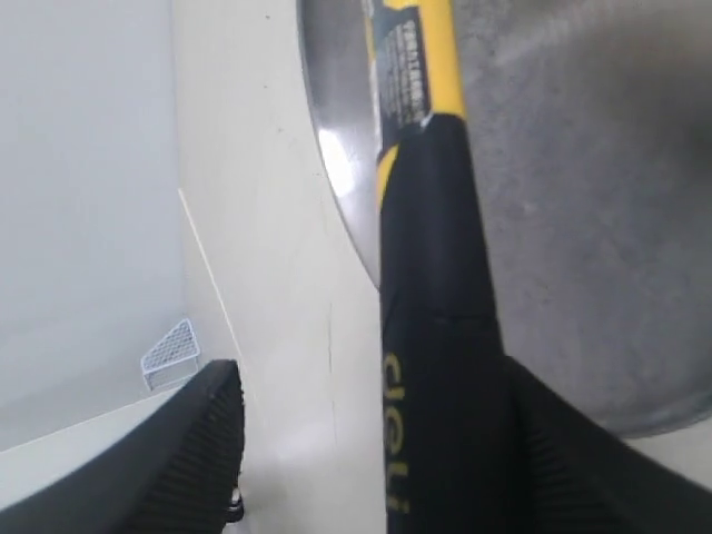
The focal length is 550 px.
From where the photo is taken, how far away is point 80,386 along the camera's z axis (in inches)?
53.11

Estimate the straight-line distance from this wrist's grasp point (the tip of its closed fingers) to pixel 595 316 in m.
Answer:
0.07

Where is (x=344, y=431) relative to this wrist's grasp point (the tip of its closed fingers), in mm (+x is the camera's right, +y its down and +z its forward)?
(-9, 99, 276)

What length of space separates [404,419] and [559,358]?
3.79 inches

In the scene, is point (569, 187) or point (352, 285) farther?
point (352, 285)

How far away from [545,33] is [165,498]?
0.13 metres

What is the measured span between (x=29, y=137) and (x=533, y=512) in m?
0.63

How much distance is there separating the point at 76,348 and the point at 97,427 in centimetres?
72.8

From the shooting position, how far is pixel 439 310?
8.7 centimetres

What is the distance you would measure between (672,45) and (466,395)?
84mm

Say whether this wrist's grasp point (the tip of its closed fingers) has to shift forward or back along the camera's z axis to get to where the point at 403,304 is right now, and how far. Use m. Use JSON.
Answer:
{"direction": "back", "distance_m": 0.030}

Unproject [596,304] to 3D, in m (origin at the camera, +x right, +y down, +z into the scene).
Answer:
(0.065, 0.016, 0.148)

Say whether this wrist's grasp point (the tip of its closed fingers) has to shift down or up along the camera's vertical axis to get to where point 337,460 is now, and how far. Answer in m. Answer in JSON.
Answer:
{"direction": "down", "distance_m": 0.133}

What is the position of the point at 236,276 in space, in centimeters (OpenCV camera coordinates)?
(-12.9, 3.2, 59.5)

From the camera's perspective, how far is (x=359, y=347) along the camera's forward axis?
32.6 centimetres

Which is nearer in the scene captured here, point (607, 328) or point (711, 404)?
point (711, 404)

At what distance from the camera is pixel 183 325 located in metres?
1.26

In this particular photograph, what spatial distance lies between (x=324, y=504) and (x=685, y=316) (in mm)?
456

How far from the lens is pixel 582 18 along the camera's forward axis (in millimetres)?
129

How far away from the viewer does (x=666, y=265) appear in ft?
0.41

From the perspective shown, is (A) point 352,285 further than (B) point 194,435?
Yes

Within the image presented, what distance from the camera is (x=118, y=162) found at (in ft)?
2.23

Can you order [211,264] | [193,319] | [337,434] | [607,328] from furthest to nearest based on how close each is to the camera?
[193,319]
[211,264]
[337,434]
[607,328]

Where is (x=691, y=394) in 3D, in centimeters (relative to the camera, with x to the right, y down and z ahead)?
(7.7, 3.4, 12.7)

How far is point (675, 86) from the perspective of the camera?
0.11 m

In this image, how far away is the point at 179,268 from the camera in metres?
1.02

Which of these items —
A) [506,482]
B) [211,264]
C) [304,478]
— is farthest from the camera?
[211,264]
